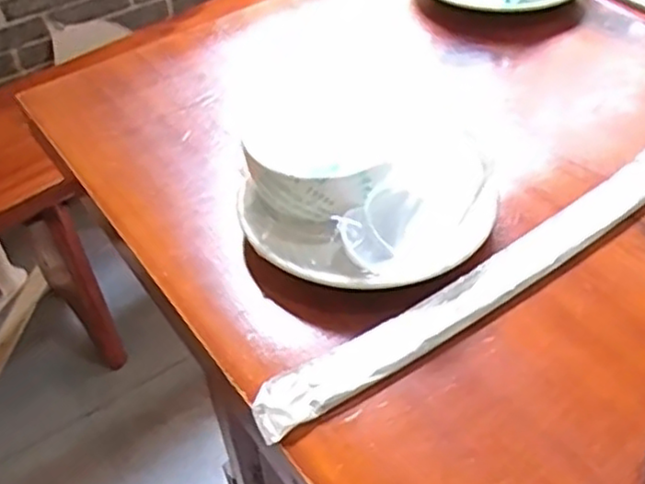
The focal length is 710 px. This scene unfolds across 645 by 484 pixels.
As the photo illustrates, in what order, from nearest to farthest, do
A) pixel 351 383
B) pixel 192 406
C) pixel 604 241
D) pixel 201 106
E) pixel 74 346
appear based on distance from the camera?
pixel 351 383 → pixel 604 241 → pixel 201 106 → pixel 192 406 → pixel 74 346

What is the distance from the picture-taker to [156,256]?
434 mm

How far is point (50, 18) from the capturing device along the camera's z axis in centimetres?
143.1

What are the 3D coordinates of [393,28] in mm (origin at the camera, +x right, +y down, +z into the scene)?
(61, -183, 613)

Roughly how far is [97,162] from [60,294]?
0.965m

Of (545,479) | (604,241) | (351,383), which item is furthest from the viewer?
(604,241)

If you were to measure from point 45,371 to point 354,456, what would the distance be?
3.520 feet

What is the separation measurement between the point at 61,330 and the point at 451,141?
1000mm

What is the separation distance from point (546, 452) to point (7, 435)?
107.1 cm

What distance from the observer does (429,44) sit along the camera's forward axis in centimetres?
60.2

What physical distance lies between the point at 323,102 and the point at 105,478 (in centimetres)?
82.2

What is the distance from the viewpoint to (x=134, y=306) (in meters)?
1.306

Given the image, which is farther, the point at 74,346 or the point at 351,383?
the point at 74,346

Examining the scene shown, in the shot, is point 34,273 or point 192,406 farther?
point 34,273

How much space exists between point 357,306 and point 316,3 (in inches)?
14.86

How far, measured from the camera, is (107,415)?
3.934 ft

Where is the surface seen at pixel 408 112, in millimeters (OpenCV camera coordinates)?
(68, -103, 566)

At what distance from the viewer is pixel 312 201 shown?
392 mm

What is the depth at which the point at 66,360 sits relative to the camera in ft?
4.205

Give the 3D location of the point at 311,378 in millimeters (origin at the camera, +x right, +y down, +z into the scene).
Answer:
(-5, 67, 351)

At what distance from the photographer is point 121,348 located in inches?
49.21

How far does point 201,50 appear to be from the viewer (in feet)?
1.987

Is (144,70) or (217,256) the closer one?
(217,256)
